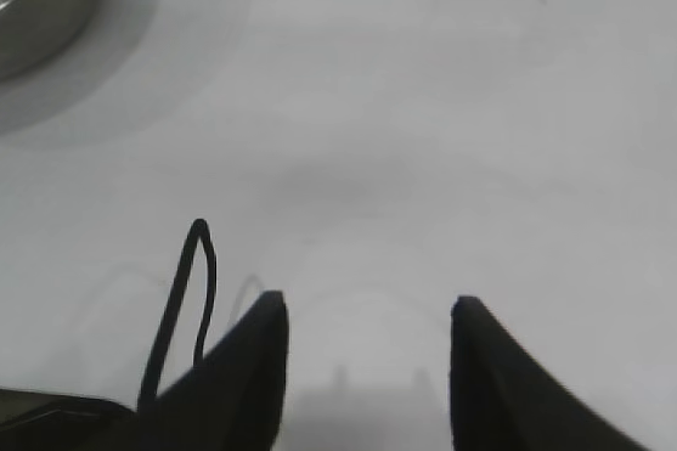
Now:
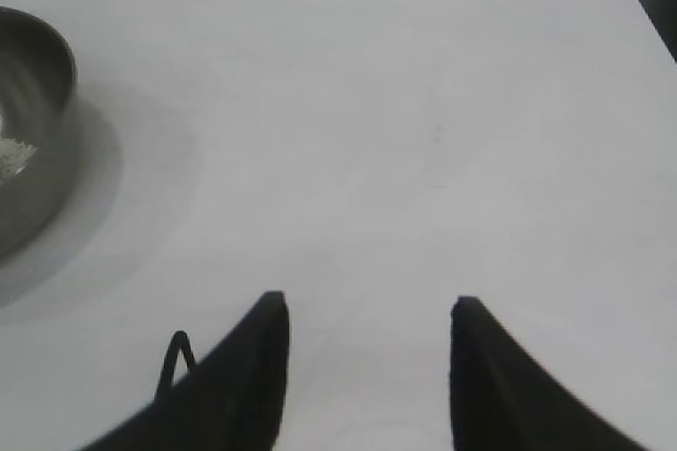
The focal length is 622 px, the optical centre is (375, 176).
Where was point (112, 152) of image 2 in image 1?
out of view
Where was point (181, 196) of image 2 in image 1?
[230, 26]
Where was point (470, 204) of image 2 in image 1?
[567, 94]
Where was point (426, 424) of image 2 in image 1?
hidden
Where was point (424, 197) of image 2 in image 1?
[514, 76]
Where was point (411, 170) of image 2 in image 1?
[503, 38]
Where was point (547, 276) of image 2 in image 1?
[641, 197]
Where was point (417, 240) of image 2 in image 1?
[497, 128]
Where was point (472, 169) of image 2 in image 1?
[577, 48]
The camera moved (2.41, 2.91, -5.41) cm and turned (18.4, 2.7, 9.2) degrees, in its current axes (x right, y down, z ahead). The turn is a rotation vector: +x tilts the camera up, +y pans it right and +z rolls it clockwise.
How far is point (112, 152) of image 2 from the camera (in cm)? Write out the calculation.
Match in image 1: out of view, so can't triangulate
Depth by eye ≈ 39.7 cm
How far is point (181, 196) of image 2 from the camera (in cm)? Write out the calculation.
Match in image 1: (230, 26)
Lens distortion: small
Corrected for the turn = (230, 26) rotated by (-18.4, -2.7, -9.2) degrees = (196, 255)
Shift in y = 255 - 196 = 59 px
Pixels from centre = 255 - 176 = 79 px
Depth = (focal length × move down - pixels from centre × move ahead) / shift = (622 × 2.91 - 79 × (-5.41)) / 59 = (1810.02 - (-427.39)) / 59 = 2237.41 / 59 = 37.9 cm
